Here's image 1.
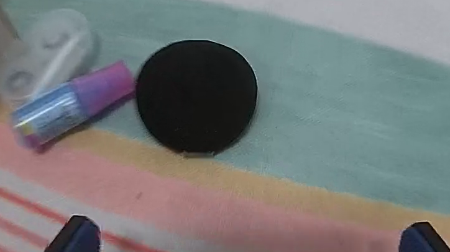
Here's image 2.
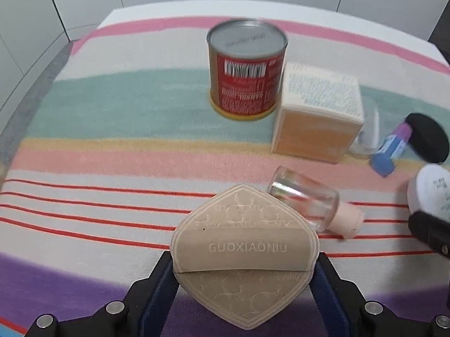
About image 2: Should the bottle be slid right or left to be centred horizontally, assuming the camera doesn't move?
left
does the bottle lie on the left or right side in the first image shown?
left
